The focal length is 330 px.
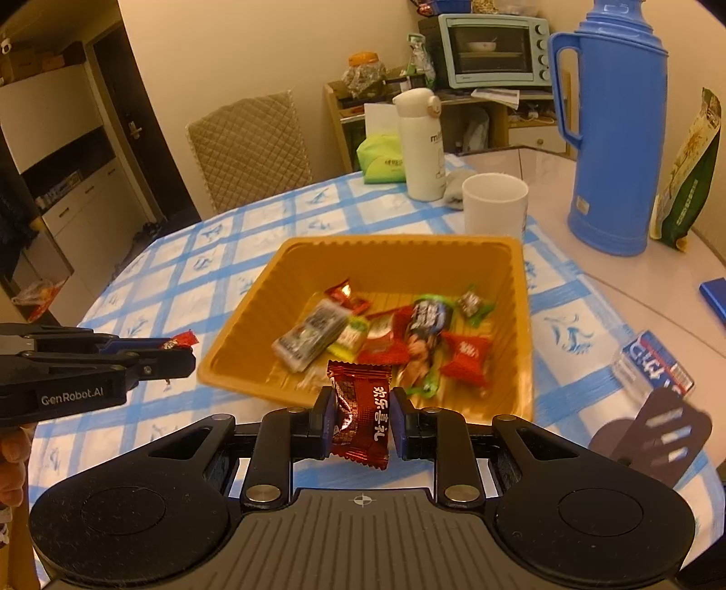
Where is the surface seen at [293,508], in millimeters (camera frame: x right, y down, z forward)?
(-12, 35, 53)

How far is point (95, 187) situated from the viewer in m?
1.99

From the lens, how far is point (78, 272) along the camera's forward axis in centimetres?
177.6

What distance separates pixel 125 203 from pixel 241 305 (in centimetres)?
307.5

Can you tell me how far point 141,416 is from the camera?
33.8 cm

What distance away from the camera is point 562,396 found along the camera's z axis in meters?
0.26

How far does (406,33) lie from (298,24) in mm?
440

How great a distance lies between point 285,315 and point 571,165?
2.146ft

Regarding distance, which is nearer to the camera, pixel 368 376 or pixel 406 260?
pixel 368 376

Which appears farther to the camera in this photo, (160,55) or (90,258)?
(90,258)

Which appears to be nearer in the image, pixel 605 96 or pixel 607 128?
pixel 605 96

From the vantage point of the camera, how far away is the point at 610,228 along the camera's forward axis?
35.3 cm

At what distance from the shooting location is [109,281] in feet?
6.99

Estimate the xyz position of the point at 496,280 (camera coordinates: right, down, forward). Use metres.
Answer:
(0.139, -0.035, 0.334)

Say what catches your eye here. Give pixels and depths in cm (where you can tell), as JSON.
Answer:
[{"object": "orange tray", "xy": [254, 317], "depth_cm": 34.0}, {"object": "small packet", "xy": [654, 363]}, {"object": "dark red candy", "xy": [360, 410], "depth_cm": 13.7}]

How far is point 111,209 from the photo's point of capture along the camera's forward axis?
220.8 cm

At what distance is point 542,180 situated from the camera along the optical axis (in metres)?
0.54

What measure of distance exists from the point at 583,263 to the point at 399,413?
393 millimetres
